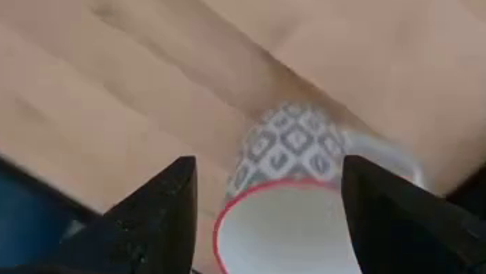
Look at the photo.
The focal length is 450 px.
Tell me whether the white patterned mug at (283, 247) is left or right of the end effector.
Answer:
right
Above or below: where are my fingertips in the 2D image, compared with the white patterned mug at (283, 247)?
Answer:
above
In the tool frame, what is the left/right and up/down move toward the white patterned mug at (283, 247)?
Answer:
13 mm right, 89 mm down
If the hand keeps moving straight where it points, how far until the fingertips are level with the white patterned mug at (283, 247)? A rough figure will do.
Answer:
79 mm
